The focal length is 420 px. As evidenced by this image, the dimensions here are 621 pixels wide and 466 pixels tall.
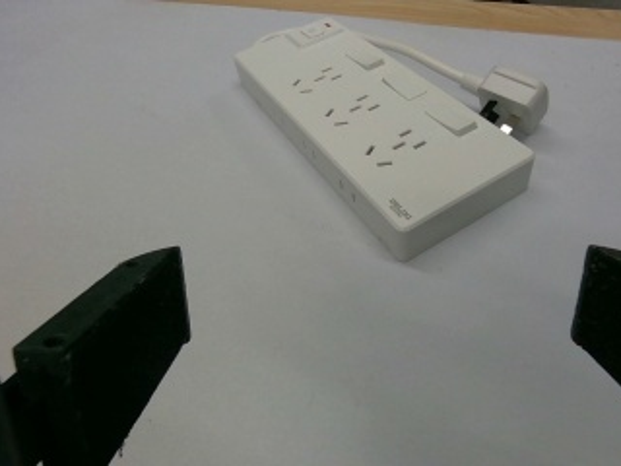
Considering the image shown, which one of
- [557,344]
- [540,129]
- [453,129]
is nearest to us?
[557,344]

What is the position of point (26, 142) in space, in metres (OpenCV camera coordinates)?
(-0.217, -0.069, 0.339)

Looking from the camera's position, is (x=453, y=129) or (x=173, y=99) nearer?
(x=453, y=129)

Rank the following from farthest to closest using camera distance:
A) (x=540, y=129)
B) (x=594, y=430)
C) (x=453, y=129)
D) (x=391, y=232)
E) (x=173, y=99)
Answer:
(x=173, y=99) → (x=540, y=129) → (x=453, y=129) → (x=391, y=232) → (x=594, y=430)

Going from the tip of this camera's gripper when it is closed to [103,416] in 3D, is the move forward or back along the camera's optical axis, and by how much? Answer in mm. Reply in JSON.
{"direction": "back", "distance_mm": 44}

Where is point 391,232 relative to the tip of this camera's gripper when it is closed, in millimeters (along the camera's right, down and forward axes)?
(22, -7, 89)

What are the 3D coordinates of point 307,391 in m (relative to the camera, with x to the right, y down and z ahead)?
(-0.001, 0.066, 0.177)

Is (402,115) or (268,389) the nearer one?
(268,389)

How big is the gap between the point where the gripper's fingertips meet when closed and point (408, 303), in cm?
9.0

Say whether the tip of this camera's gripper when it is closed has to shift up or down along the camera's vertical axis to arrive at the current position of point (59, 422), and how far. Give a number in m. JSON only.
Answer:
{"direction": "down", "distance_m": 0.020}

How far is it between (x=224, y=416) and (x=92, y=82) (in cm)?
33.2

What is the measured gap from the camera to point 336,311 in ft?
0.648

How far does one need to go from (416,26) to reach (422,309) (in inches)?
10.64

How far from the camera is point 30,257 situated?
258mm

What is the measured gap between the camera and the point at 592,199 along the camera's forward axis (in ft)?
0.690

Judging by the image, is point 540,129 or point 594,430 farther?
point 540,129

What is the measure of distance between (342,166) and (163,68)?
237 mm

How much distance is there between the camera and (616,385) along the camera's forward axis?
0.154 m

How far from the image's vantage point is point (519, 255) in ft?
0.650

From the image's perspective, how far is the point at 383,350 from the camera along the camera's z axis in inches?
7.15

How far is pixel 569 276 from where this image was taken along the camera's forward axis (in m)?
0.186

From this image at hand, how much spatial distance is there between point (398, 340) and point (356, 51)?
8.07 inches

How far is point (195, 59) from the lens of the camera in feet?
1.241

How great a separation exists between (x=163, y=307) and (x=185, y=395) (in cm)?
11.7

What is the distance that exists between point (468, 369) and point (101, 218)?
22.6cm

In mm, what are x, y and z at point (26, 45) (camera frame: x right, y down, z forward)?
(-295, -195, 459)

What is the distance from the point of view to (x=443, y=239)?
210 mm
